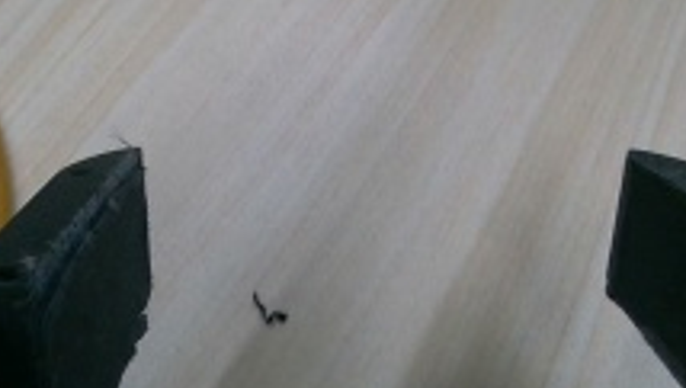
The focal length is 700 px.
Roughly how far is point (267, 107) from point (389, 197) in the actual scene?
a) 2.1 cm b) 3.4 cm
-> b
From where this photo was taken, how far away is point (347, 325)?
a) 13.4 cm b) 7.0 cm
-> a
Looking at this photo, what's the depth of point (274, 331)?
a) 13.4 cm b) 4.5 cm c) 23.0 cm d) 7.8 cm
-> a
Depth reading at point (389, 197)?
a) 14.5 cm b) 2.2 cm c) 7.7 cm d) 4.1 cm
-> a
